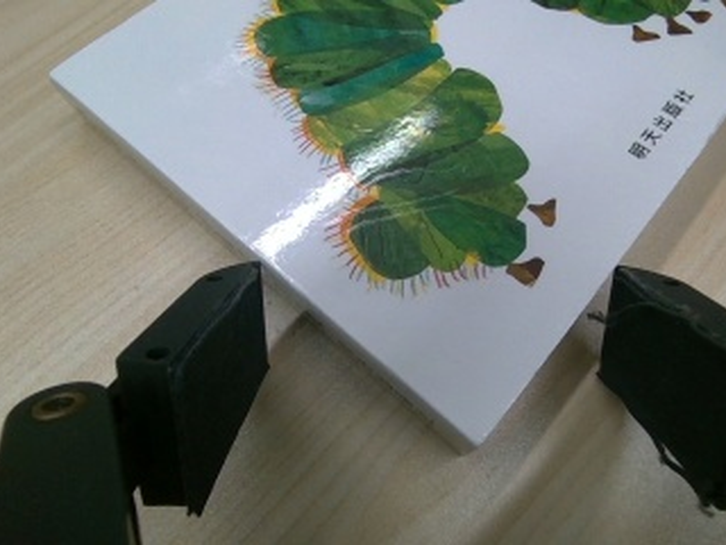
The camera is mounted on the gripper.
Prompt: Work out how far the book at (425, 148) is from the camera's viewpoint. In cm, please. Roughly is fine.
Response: 10 cm

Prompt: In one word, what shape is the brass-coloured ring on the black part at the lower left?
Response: Round

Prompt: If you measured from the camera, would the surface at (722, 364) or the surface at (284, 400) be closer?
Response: The surface at (722, 364)

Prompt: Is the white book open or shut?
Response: Shut

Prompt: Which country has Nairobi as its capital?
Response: Kenya

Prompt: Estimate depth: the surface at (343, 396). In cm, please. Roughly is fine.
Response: 11 cm

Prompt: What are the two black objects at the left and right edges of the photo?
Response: Gripper fingers

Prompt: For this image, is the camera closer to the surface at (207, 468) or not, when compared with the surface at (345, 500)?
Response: Yes

